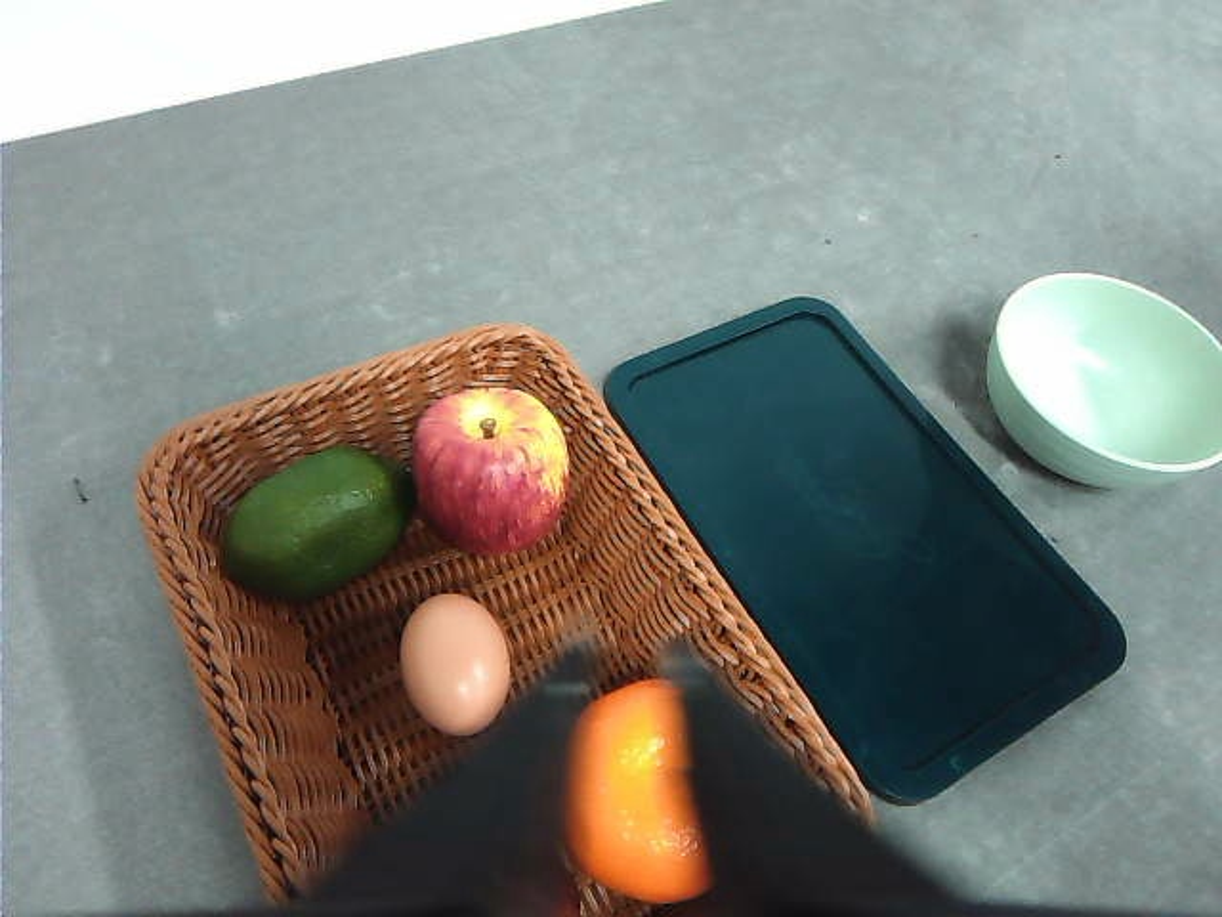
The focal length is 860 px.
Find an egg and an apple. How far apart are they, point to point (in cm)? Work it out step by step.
Egg: pixel (451, 650), depth ≈ 35.1 cm
Apple: pixel (489, 453), depth ≈ 36.8 cm
Offset in the image plane ≈ 8.1 cm
Depth offset = 36.8 − 35.1 = 1.7 cm
Distance = √(offset in the image plane² + depth offset²) = √(8.1² + 1.7²) = 8.3 cm
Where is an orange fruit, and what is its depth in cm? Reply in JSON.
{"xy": [634, 826], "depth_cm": 30.5}
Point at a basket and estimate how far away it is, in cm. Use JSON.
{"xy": [325, 744], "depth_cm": 35.4}
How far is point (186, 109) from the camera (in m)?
0.598
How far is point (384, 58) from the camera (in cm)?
65.7
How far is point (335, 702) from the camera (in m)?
0.374
